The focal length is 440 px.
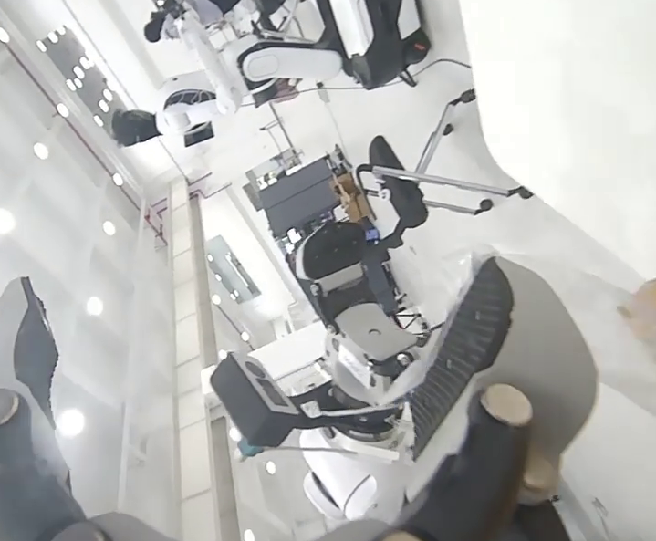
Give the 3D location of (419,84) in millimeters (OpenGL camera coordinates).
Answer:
(465, 972, -2363)

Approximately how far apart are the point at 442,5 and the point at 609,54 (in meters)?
1.691

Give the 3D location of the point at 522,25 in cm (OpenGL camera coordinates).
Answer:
(18.0, 22.9, -42.7)

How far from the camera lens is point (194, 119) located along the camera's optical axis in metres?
1.896

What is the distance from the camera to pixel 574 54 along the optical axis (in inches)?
15.12

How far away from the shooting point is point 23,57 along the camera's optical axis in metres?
5.854

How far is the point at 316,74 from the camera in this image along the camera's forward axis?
2.039 metres

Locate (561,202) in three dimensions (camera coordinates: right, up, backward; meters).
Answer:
(0.260, 0.077, -0.531)

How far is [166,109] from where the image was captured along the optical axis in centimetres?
188.0

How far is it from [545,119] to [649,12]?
17.8 centimetres

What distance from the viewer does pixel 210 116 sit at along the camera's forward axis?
188.6 centimetres

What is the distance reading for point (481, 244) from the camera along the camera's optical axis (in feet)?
8.930

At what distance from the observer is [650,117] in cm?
34.6

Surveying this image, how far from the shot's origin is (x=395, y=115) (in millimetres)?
2988
